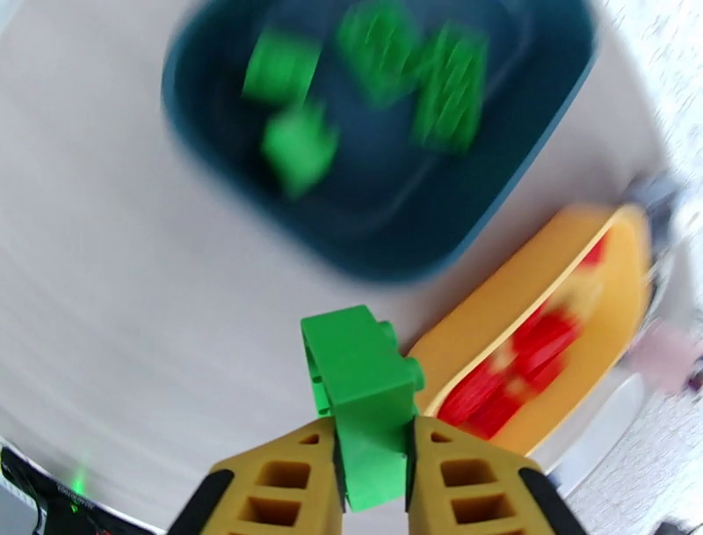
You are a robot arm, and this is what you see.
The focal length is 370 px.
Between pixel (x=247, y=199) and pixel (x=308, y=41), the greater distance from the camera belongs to pixel (x=308, y=41).
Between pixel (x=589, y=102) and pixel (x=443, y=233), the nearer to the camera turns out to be pixel (x=443, y=233).
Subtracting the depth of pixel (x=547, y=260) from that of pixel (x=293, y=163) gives -0.07 m.
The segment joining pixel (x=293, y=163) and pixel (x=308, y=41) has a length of 0.08 m.
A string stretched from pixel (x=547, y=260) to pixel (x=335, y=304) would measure 0.15 m.
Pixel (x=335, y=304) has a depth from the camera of 0.24 m.
